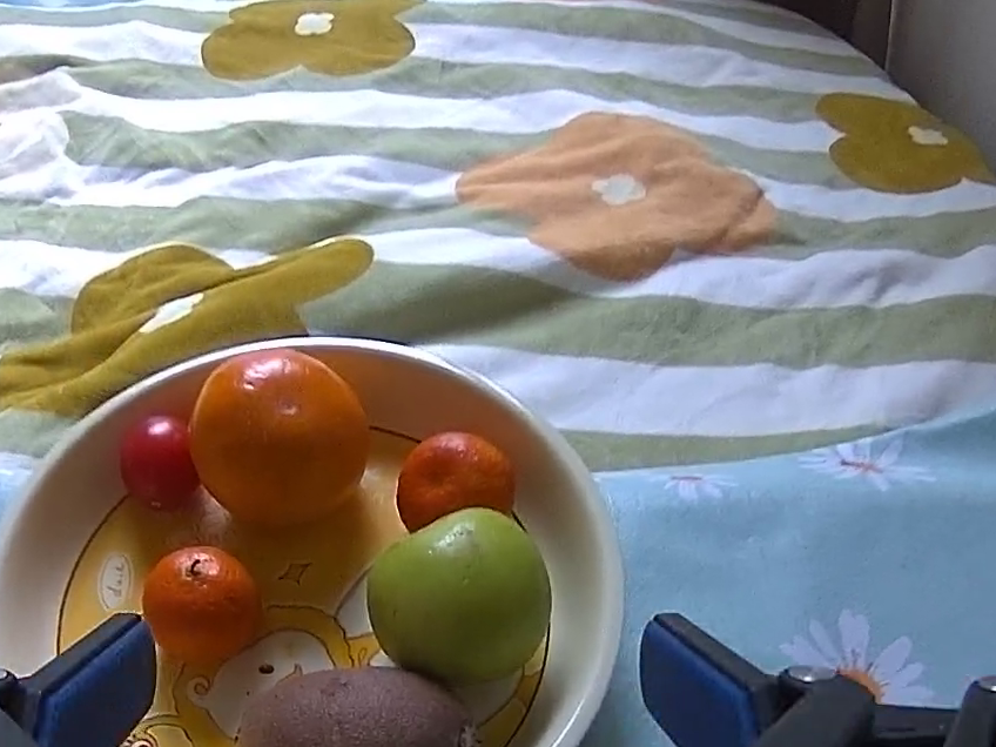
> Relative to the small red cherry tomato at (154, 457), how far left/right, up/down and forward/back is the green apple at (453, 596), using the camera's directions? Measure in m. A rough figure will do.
right: 0.10; down: 0.03; back: 0.06
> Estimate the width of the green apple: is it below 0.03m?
no
